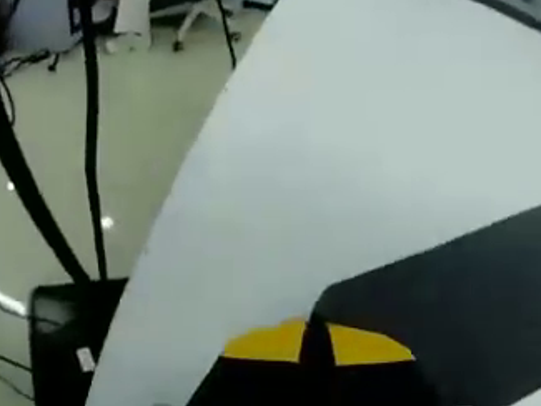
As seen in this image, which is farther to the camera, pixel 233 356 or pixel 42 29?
pixel 42 29

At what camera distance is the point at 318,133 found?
254 mm

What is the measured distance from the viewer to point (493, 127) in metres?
0.31

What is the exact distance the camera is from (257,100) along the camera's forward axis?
27.0 centimetres

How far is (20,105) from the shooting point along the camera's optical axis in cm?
135.2

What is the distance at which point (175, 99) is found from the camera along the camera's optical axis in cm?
151.7

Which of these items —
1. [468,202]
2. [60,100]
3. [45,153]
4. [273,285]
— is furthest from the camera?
[60,100]

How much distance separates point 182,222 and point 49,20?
191.6 cm

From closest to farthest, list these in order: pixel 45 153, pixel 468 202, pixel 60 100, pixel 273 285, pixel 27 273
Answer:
pixel 273 285, pixel 468 202, pixel 27 273, pixel 45 153, pixel 60 100

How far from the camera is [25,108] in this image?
4.420 feet

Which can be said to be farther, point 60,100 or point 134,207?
point 60,100

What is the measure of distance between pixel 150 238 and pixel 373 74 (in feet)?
0.88

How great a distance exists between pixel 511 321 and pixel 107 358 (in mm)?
217

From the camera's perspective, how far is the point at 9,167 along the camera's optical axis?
14.14 inches

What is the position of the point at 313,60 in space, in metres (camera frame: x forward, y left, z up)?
(0.326, -0.041, 0.140)

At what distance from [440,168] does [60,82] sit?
1.82m

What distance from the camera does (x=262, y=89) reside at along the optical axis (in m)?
0.28

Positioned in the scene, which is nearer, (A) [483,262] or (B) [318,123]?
(A) [483,262]

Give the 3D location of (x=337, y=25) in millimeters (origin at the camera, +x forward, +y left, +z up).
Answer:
(398, -80, 222)

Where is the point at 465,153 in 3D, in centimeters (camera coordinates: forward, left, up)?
(26.8, -16.6, 4.0)

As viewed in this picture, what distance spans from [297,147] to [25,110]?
166.3cm

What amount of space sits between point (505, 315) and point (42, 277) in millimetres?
1176

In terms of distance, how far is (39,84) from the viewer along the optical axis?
1.46 meters
